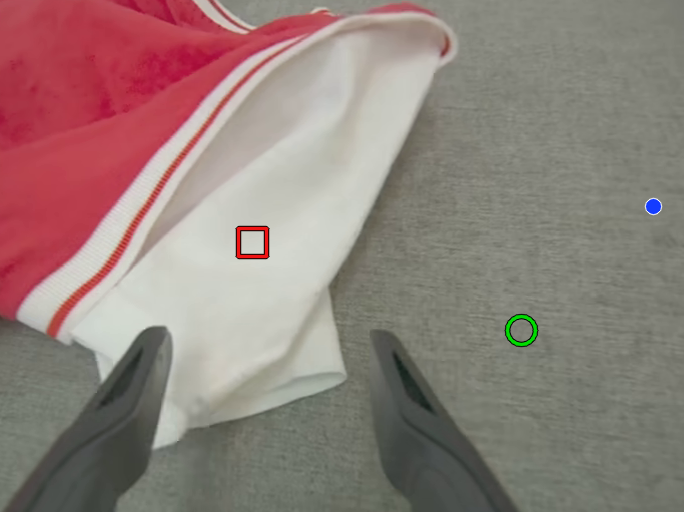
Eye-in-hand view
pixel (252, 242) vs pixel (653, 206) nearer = pixel (252, 242)
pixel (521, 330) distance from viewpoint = 150 mm
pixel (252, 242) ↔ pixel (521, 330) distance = 82 mm
